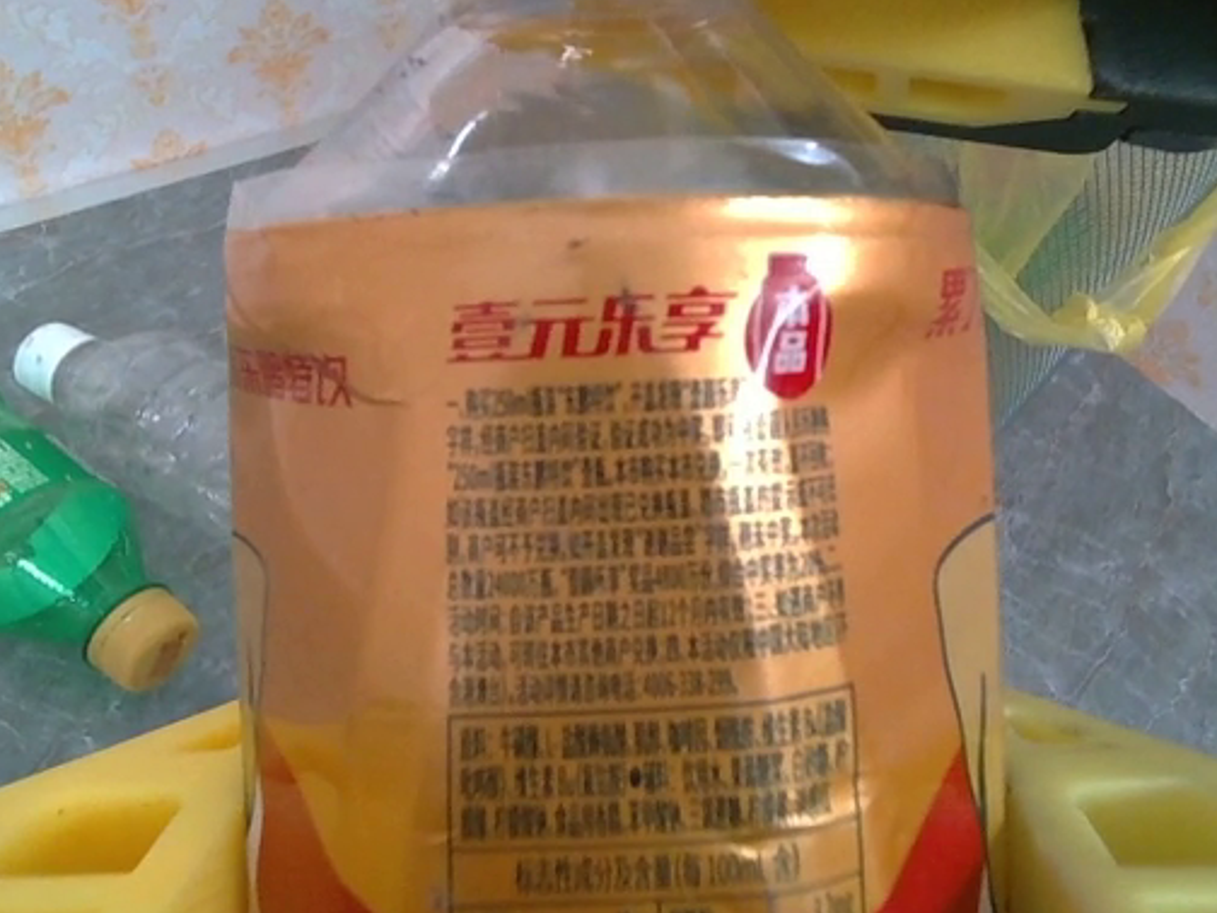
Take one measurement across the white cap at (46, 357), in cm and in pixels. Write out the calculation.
Actual span: about 2.9 cm
Edges: (24, 388), (69, 325)
Span in pixels = sqrt((69 - 24)^2 + (388 - 325)^2) = 77 px
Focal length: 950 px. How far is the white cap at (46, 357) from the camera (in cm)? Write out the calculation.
Distance = focal length * actual span / span in pixels = 950 * 2.9 / 77 = 35.8 cm
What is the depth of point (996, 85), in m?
0.09
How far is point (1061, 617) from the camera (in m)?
0.42
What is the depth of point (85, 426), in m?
0.36
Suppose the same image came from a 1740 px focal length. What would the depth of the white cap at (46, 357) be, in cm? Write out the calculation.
Distance = focal length * actual span / span in pixels = 1740 * 2.9 / 77 = 65.5 cm
